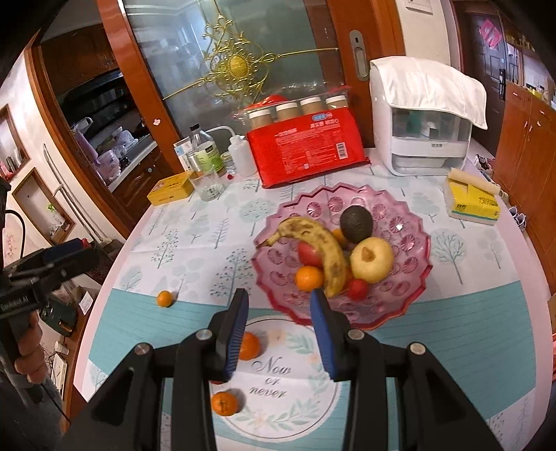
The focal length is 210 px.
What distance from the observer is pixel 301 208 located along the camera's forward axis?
0.396 metres

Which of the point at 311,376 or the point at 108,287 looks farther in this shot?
the point at 108,287

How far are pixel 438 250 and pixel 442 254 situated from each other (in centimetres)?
1.2

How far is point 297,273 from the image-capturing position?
30.9 cm

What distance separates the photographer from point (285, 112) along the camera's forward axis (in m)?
0.452

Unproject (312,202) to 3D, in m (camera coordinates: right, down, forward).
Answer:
(0.065, -0.070, 0.399)

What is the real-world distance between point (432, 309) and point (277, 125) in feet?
1.619

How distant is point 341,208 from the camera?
1.289ft

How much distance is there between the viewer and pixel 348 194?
386 mm

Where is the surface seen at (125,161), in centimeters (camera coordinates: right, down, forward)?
(-117.0, -58.9, 123.8)

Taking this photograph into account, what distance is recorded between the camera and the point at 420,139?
363 millimetres

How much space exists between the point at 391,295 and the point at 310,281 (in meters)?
0.118

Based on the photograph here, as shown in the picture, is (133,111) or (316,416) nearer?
(316,416)

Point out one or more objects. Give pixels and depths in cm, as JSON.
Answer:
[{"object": "white appliance", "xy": [423, 138], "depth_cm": 36.1}, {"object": "yellow apple", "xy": [371, 258], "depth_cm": 28.5}, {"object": "cloth", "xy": [278, 398], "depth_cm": 23.7}, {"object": "red package", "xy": [306, 152], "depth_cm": 48.6}, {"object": "tangerine", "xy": [309, 277], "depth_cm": 29.6}, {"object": "desk", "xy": [195, 243], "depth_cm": 48.8}]

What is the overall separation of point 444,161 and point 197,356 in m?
0.619

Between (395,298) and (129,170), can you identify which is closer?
(395,298)

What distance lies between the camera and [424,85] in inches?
10.52

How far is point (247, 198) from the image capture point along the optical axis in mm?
552
